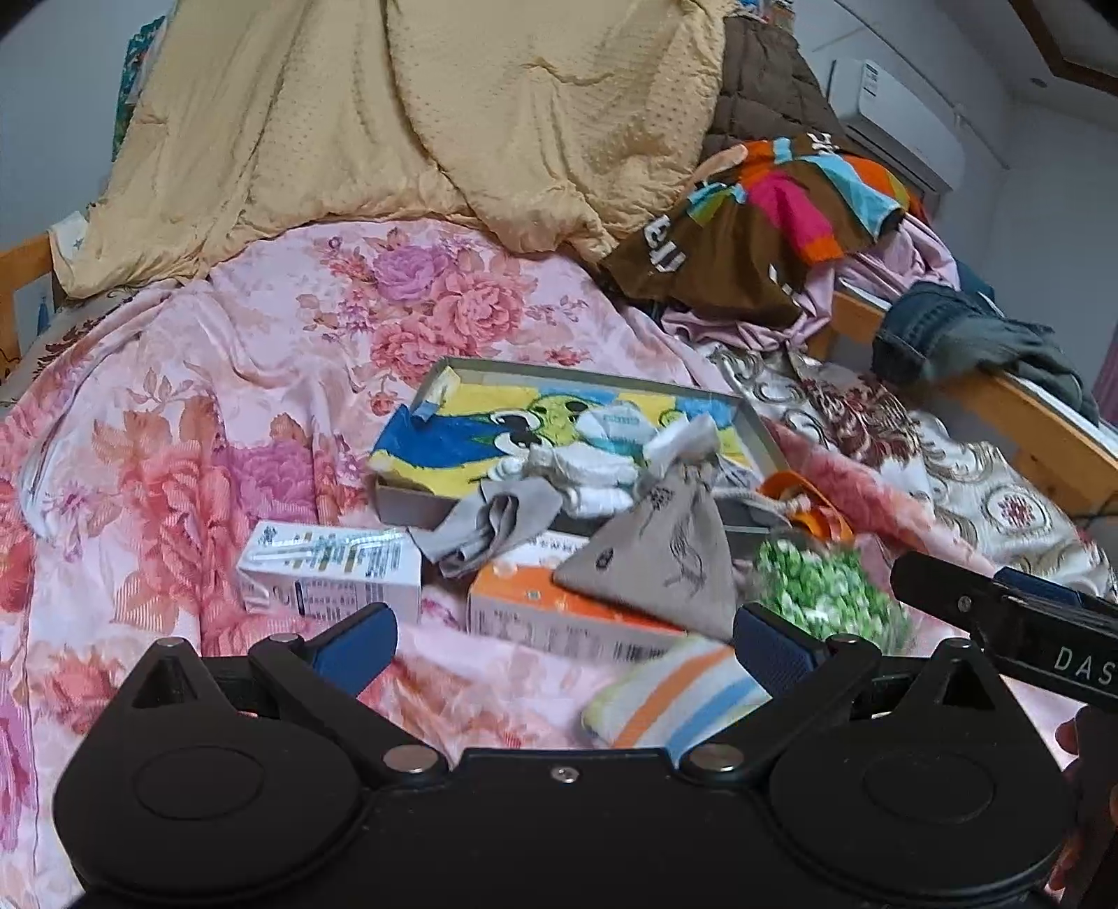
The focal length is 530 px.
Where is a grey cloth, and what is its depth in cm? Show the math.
Location: (495, 519)
Edges: (430, 561), (547, 483)
Apparent size = √((547 − 430)² + (561 − 483)²) = 141 px
Real size ≈ 8.9 cm
Distance = focal length × real size / apparent size = 530 × 8.9 / 141 = 33.5 cm
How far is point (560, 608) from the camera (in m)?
0.298
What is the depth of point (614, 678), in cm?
29.7
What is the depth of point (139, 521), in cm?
23.4
